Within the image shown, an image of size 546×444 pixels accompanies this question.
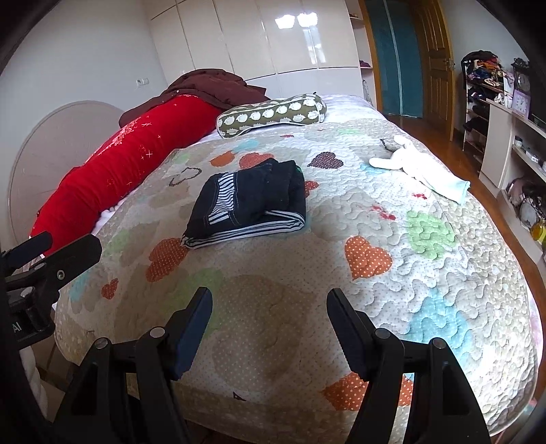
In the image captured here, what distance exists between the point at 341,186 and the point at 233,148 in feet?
1.32

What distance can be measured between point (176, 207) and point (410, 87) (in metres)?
3.38

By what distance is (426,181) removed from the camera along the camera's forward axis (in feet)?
0.86

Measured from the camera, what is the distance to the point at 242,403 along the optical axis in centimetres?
14.5

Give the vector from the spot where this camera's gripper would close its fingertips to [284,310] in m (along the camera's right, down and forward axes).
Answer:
(0.014, 0.036, 0.064)

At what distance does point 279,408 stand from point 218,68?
2.50 m

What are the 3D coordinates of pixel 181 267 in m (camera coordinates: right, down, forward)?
(-0.122, 0.045, 0.272)

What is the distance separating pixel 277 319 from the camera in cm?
18.9

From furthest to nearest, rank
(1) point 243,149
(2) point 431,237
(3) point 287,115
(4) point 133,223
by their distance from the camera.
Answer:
(3) point 287,115 → (1) point 243,149 → (4) point 133,223 → (2) point 431,237

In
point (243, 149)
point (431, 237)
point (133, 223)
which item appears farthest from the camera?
point (243, 149)

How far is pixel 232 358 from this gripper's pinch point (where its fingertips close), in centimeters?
9.6

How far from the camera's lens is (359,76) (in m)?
1.49

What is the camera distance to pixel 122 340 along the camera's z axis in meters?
0.20

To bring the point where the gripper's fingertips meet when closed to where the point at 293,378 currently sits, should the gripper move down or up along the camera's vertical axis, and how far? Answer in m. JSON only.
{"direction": "down", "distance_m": 0.086}

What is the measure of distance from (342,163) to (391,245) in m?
0.23

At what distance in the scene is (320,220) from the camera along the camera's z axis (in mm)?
275

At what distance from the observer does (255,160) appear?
47.8cm

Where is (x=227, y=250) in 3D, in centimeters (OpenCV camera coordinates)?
(-5.6, 2.0, 27.8)

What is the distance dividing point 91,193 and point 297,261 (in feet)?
2.03

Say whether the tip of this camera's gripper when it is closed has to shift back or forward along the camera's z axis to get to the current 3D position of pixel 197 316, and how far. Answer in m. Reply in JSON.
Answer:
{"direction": "back", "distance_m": 0.039}

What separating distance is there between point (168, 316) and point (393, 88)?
11.051 feet

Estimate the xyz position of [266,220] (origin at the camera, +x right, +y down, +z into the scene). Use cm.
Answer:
(-0.4, -1.9, 27.3)

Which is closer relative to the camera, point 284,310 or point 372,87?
point 284,310

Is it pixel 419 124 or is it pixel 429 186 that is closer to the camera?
pixel 429 186

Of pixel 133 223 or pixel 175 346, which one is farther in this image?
pixel 133 223

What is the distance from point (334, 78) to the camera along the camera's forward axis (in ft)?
5.10

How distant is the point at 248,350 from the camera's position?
173 mm
